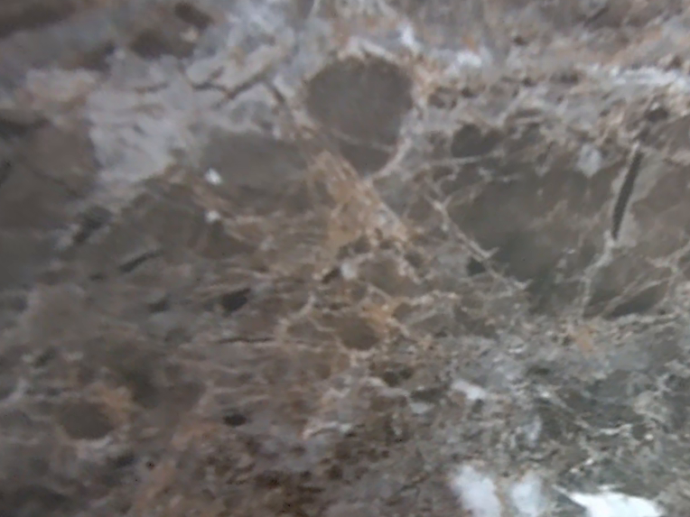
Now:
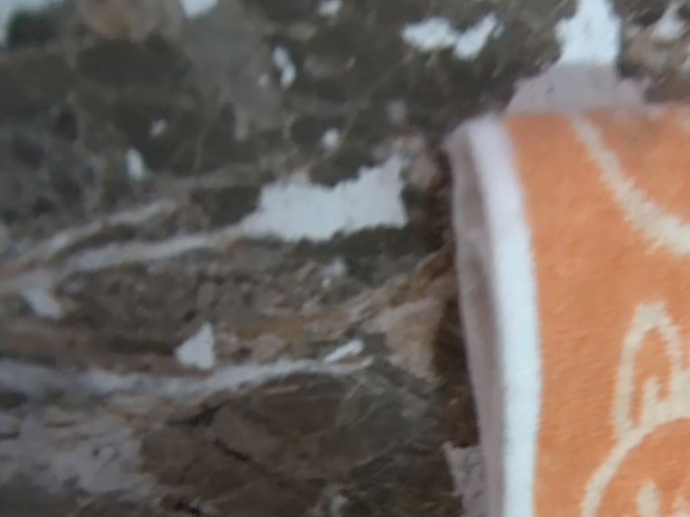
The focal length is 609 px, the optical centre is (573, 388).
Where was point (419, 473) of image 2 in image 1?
out of view
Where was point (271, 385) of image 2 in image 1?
out of view
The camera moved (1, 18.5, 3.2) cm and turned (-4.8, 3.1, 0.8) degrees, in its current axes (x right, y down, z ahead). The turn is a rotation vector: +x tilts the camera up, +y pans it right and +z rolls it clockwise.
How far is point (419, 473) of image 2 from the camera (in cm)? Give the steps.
Same point in image 1: out of view, so can't triangulate
Depth by eye: about 11.9 cm
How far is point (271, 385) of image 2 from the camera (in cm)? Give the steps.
Same point in image 1: out of view, so can't triangulate
Depth by eye: about 10.6 cm
